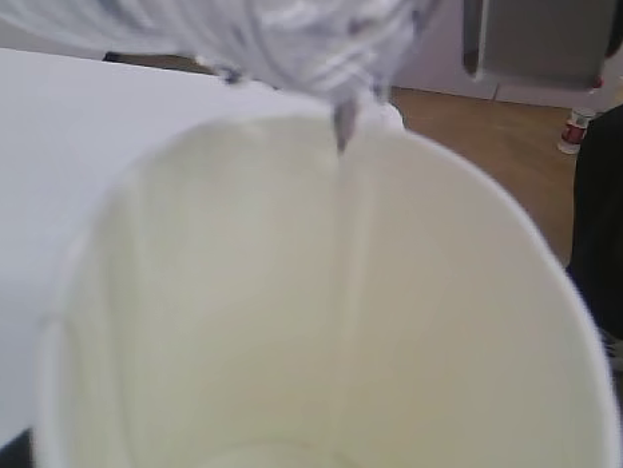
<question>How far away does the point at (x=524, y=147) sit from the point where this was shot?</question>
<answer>203cm</answer>
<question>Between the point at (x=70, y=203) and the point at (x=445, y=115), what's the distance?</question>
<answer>190cm</answer>
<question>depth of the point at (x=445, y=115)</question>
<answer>213cm</answer>
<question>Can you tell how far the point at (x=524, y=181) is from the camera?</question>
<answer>188cm</answer>
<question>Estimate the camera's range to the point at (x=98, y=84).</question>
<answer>46cm</answer>
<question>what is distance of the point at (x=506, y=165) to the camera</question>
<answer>193cm</answer>
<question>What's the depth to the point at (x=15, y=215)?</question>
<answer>34cm</answer>
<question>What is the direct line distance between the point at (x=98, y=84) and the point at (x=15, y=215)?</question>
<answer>16cm</answer>
